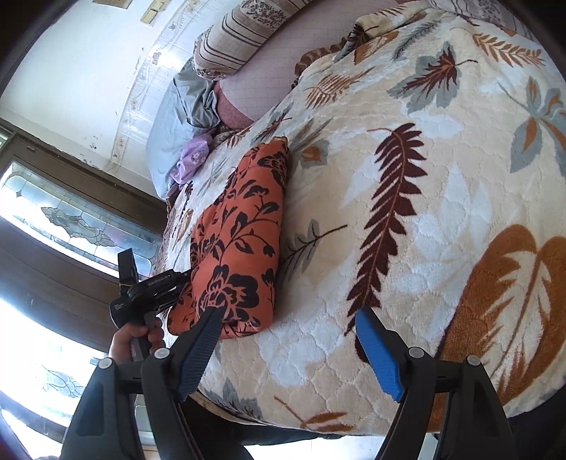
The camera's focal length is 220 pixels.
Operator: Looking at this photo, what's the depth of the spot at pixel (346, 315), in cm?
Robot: That's 16.5 cm.
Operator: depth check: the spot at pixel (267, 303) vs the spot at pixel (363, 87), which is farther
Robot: The spot at pixel (363, 87), it's more distant.
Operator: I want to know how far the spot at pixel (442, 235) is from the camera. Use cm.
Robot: 13.0 cm or so.
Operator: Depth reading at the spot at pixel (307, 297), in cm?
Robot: 20.1 cm, roughly.
